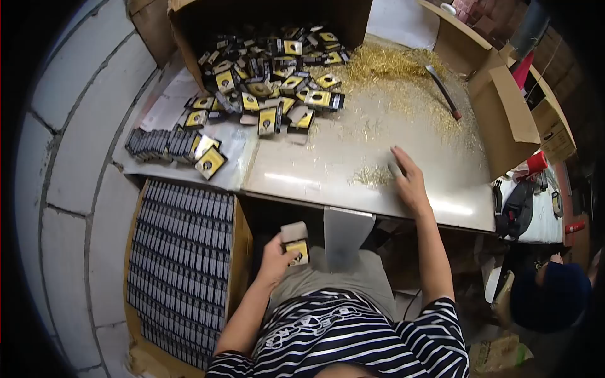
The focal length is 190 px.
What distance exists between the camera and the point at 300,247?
1.380ft

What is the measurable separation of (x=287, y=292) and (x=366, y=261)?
0.251 metres

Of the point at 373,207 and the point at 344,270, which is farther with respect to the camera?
the point at 344,270

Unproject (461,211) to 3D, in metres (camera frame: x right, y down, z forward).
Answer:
(0.404, 0.045, 0.408)

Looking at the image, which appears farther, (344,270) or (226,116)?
(344,270)

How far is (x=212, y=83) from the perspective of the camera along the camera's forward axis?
1.569 feet

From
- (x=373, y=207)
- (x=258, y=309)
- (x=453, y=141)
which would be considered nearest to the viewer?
(x=258, y=309)

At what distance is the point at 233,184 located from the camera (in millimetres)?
430

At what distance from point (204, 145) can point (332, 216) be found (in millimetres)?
360

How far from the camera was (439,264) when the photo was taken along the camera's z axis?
308mm

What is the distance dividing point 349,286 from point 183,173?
1.793ft

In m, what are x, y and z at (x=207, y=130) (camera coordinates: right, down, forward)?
(-0.296, -0.183, 0.472)

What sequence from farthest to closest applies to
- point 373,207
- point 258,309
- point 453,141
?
1. point 453,141
2. point 373,207
3. point 258,309

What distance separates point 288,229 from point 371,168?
0.239 meters

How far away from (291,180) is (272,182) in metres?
0.043

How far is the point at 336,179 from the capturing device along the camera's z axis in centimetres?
43.5

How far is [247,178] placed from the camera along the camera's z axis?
0.439 meters

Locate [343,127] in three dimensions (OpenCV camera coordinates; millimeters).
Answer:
(79, -171, 472)

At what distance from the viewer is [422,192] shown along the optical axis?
356mm

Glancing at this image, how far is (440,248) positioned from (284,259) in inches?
12.92

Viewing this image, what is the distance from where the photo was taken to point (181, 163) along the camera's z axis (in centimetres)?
44.4

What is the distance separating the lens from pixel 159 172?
43.2cm
